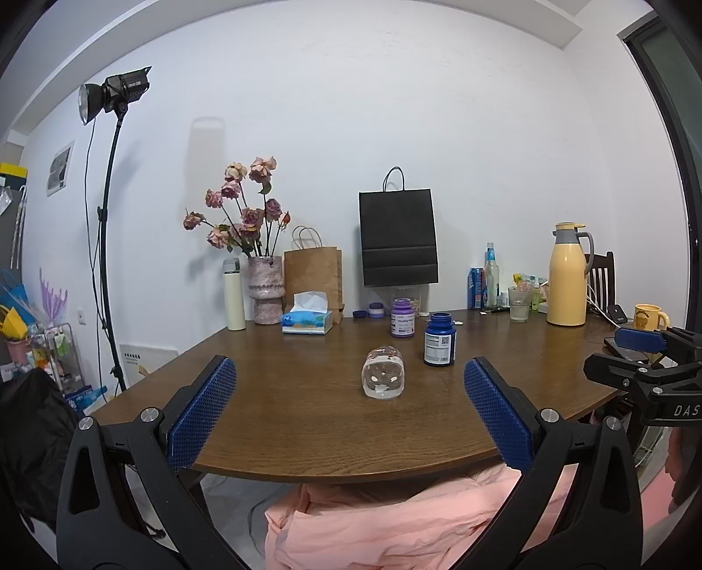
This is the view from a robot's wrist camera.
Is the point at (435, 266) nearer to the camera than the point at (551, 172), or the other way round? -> The point at (435, 266) is nearer the lens.
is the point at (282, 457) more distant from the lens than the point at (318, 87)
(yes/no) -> No
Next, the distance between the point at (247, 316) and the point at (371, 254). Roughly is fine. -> 21 inches
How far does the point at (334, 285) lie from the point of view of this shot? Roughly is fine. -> Roughly 36 inches from the viewpoint.
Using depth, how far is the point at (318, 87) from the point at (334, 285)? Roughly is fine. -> My estimate is 34 inches.
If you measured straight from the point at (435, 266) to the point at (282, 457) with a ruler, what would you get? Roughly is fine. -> Looks like 30 inches.
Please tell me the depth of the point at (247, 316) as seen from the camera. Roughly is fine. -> Looks like 39 inches.
